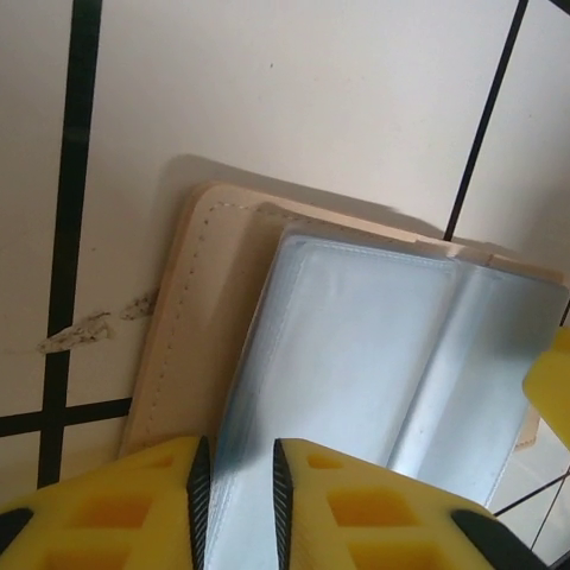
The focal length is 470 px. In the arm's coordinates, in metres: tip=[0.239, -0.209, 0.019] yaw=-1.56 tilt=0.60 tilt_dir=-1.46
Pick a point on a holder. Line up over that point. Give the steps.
Holder: pixel (196, 310)
Spot straight below the gripper: (229, 445)
Gap right in the picture ≈ -0.005 m
Gap up in the picture ≈ 0.030 m
Picture right, in the arm's axes = (cos(yaw), sin(yaw)) = (cos(-1.56), sin(-1.56)) = (0.011, -1.000)
Picture up, in the arm's axes = (-sin(yaw), cos(yaw)) = (1.000, 0.011)
Move = gap right * picture right + gap up * picture up = -0.005 * (0.011, -1.000) + 0.030 * (1.000, 0.011) = (0.030, 0.005) m
New position = tip + move = (0.239, -0.209) + (0.030, 0.005) = (0.269, -0.204) m
Distance to move = sqrt(0.030^2 + 0.005^2) = 0.030 m
Already lined up (within 0.02 m)? 0.030 >= 0.02, so no
